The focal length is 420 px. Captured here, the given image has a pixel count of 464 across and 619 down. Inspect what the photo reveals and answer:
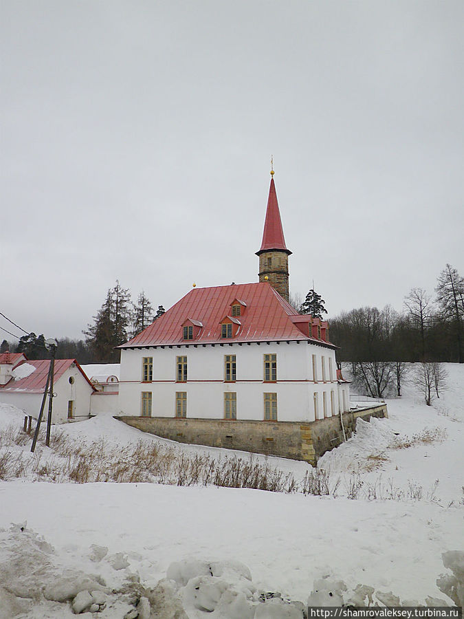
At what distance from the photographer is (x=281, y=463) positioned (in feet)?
69.6

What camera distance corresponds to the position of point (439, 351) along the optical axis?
51.8 m

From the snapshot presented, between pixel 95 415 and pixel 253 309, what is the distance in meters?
13.3

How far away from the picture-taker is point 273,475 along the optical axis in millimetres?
14805

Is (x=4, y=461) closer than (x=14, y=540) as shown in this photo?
No

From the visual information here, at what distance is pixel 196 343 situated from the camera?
2594 cm

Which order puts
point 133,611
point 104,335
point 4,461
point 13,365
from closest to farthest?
point 133,611, point 4,461, point 13,365, point 104,335

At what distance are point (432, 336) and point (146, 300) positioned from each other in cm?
3751

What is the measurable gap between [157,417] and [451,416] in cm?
2814

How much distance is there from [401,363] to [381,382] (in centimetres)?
330

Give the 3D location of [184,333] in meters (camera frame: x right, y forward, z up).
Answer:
(-3.03, 26.69, -1.56)

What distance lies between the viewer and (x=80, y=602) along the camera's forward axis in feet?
13.0

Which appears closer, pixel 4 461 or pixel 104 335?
pixel 4 461

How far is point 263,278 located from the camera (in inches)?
1254

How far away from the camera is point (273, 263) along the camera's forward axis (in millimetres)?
31500

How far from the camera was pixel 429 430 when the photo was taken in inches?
1200

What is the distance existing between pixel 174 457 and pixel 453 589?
45.5 ft

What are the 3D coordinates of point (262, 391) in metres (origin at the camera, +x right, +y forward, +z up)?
(1.74, 23.98, -4.68)

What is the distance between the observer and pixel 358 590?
445 centimetres

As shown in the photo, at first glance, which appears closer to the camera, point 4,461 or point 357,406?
point 4,461

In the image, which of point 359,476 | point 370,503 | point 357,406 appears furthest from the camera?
point 357,406

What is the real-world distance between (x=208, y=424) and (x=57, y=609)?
69.7ft

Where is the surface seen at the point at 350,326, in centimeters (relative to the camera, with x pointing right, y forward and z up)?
(1749, 6178, -249)
